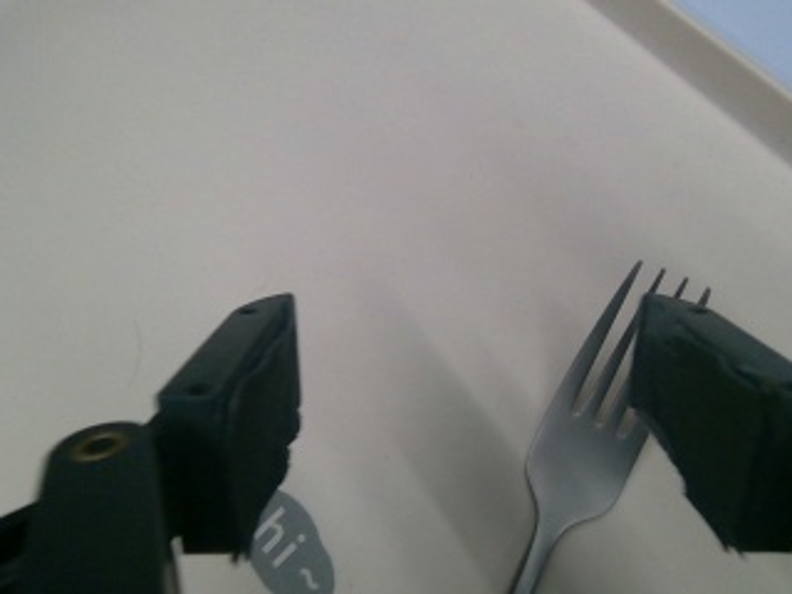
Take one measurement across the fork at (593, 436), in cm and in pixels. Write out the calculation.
Actual size ≈ 2.4 cm
Edges: (545, 413), (637, 457)
Size in the image = √((637 − 545)² + (457 − 413)²) = 102 px
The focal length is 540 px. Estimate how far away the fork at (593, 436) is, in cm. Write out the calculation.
Depth = focal length × actual size ÷ size in the image = 540 × 2.4 ÷ 102 = 12.7 cm
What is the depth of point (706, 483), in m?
0.079
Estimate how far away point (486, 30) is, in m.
0.187
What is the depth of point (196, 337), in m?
0.159
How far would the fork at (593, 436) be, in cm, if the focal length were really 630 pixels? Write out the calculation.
Depth = focal length × actual size ÷ size in the image = 630 × 2.4 ÷ 102 = 14.8 cm
